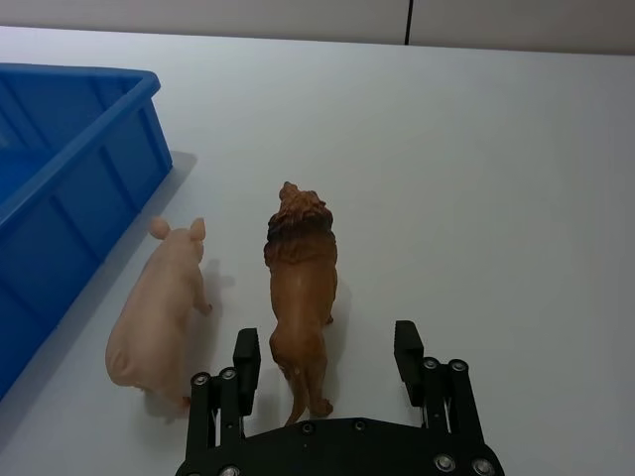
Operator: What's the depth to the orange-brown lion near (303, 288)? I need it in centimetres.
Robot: 16.0 centimetres
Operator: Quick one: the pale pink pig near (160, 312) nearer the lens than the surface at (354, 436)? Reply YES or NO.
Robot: NO
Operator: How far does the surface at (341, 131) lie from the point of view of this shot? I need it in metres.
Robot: 0.337 metres
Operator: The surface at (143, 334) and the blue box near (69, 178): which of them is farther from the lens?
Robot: the blue box near (69, 178)
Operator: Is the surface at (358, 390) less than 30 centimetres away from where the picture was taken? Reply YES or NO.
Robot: YES
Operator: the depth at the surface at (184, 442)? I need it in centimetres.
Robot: 16.9 centimetres
